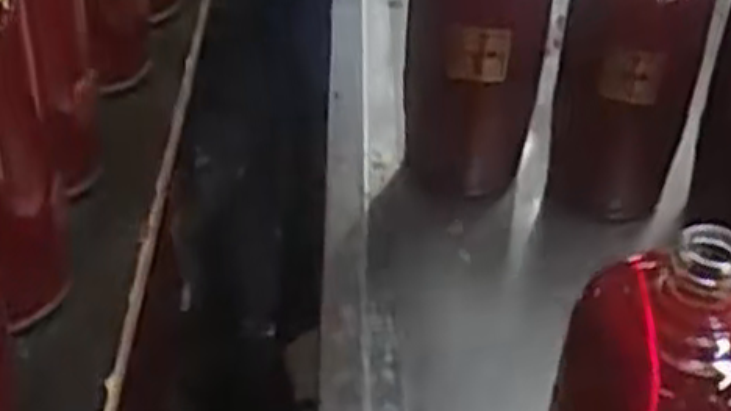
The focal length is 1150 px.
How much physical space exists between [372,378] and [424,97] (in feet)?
0.696

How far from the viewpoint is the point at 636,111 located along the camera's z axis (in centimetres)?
66.5

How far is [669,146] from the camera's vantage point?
699 mm

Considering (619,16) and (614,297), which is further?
(619,16)

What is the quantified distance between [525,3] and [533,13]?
12 millimetres

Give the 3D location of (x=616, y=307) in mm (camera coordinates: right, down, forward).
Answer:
(89, 36, 403)

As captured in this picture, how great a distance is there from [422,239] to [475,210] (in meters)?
0.043

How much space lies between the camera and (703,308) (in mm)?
370

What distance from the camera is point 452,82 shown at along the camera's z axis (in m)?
0.689

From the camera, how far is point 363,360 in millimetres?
587

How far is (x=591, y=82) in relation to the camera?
2.170ft

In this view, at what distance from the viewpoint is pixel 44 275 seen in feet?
1.762

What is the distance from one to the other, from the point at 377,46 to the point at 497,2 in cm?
29.0

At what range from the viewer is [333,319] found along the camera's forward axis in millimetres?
609

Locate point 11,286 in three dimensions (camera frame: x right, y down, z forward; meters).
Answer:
(-0.157, 0.036, 0.533)

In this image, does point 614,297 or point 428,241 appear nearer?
point 614,297

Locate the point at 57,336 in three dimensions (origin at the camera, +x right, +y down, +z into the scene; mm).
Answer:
(-146, 63, 566)

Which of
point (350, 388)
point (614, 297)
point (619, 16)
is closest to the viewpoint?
point (614, 297)

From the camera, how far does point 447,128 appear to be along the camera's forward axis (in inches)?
29.12

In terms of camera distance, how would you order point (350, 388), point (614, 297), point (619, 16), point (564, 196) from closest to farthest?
point (614, 297) < point (350, 388) < point (619, 16) < point (564, 196)

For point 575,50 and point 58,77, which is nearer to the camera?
point 58,77

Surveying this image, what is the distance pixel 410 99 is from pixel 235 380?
0.244 meters

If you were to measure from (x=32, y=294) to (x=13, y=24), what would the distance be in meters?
0.123
